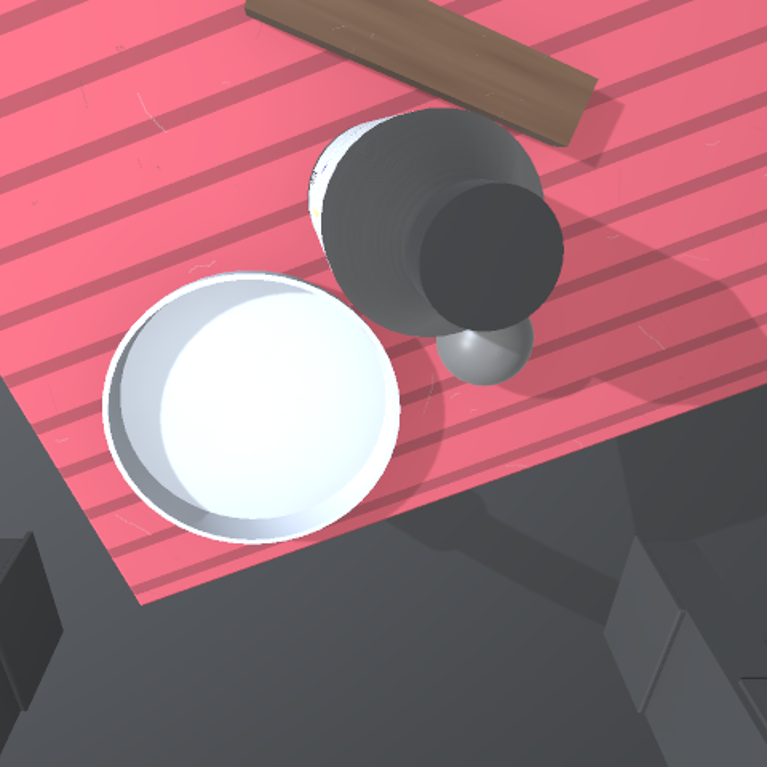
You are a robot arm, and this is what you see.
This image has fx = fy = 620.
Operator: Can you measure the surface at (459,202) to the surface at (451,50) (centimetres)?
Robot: 15.4 cm
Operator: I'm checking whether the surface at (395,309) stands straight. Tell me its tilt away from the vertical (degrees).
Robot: 29°
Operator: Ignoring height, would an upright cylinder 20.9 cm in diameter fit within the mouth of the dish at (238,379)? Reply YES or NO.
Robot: NO
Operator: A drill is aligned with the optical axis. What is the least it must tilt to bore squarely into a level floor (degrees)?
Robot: 23°
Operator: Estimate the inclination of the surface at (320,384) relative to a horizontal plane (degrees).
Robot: 0°
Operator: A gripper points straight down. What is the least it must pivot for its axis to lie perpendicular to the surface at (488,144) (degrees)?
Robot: 61°
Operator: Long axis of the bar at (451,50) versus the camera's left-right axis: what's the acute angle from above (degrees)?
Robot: 22°
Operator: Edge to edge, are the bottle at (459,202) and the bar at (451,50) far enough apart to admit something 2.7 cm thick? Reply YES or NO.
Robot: NO
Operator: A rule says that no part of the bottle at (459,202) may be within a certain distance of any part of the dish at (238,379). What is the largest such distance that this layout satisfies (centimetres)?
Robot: 1.4 cm
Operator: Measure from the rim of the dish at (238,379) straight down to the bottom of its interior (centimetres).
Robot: 1.6 cm
